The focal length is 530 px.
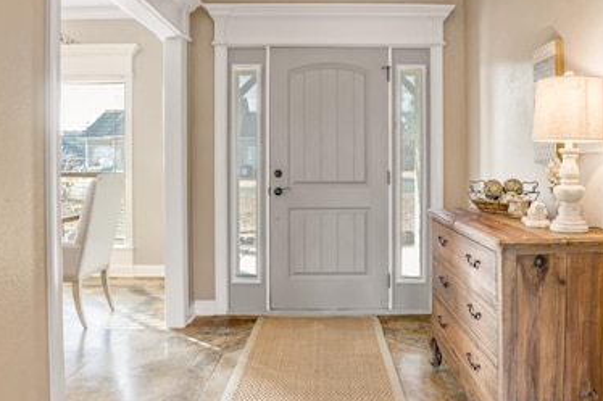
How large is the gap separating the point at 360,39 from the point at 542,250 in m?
2.53

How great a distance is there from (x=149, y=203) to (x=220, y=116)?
1.83 metres

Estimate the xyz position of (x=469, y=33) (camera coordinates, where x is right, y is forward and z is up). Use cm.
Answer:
(127, 386, 126)

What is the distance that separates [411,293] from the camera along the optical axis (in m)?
4.12

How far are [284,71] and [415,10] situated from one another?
109 cm

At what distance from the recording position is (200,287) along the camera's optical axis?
13.7 ft

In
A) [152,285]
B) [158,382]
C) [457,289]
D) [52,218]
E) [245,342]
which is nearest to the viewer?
[52,218]

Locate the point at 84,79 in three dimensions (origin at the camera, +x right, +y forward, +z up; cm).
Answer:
(-218, 542, 123)

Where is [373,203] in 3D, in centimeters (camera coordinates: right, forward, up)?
(55, 405, -2)

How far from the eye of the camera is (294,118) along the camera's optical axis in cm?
401

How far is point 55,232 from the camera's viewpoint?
209 centimetres

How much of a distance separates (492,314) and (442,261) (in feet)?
2.72

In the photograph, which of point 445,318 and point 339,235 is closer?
point 445,318

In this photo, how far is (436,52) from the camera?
3.95 meters

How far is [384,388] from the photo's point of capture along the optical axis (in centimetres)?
283

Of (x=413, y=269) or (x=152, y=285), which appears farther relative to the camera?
(x=152, y=285)

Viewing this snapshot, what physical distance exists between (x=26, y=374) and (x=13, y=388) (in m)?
0.08

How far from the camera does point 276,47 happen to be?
3996 mm

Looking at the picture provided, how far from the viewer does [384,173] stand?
13.2ft

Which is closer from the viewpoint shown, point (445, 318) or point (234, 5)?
point (445, 318)

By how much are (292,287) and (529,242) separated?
2515mm

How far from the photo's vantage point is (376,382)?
115 inches

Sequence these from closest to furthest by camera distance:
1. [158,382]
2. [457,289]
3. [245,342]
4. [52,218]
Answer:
1. [52,218]
2. [457,289]
3. [158,382]
4. [245,342]
